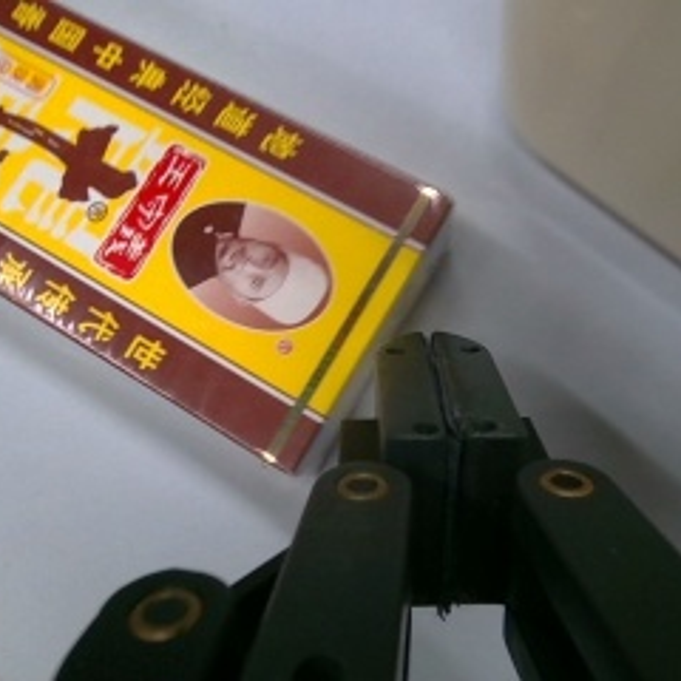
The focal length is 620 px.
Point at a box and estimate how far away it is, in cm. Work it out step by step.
Pixel: (208, 242)
Opposite edges: (57, 331), (214, 81)
Apparent size = sqrt((214 - 57)**2 + (331 - 81)**2) = 295 px
Real size ~ 5.8 cm
Depth = focal length * real size / apparent size = 620 * 5.8 / 295 = 12.2 cm
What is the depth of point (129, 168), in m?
0.12
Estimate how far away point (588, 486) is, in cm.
6.9
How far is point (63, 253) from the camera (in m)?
0.12
